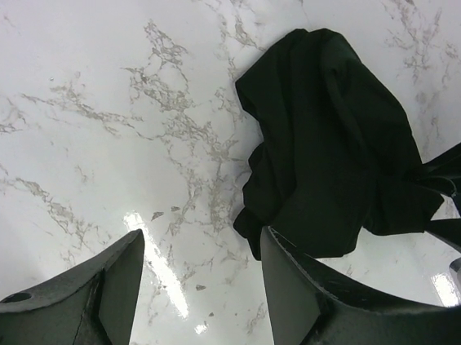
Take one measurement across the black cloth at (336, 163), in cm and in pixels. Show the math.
Physical span ~ 22.0 cm
Edge pixels: (333, 32), (339, 256)
Span in pixels = sqrt((339 - 333)**2 + (256 - 32)**2) = 224 px
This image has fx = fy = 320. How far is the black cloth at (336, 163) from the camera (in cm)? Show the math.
Depth = focal length * physical span / span in pixels = 320 * 22.0 / 224 = 31.4 cm
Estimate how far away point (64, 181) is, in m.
0.322
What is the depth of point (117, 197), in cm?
32.9
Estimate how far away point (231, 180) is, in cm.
34.0
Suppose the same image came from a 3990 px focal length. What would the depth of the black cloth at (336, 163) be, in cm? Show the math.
Depth = focal length * physical span / span in pixels = 3990 * 22.0 / 224 = 391.9 cm
